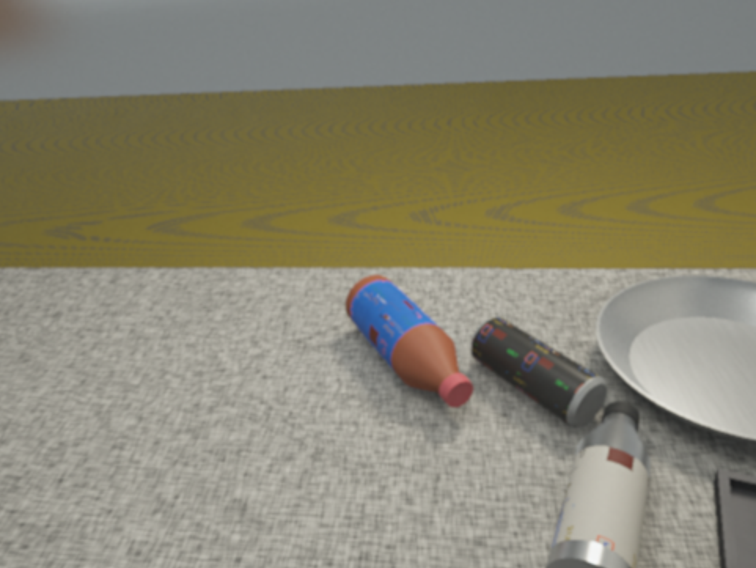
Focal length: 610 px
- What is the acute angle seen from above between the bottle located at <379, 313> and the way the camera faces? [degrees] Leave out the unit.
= 25
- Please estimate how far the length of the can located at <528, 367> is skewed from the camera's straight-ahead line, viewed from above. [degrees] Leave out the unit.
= 34
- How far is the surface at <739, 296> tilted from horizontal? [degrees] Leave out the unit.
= 44
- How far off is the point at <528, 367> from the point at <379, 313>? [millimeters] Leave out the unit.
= 162
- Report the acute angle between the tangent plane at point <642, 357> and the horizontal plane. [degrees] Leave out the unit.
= 0
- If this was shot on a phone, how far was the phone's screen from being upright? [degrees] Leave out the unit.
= 31
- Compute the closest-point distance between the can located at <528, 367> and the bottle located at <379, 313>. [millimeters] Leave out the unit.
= 19
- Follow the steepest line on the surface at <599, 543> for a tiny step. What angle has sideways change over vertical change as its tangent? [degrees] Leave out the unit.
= 86
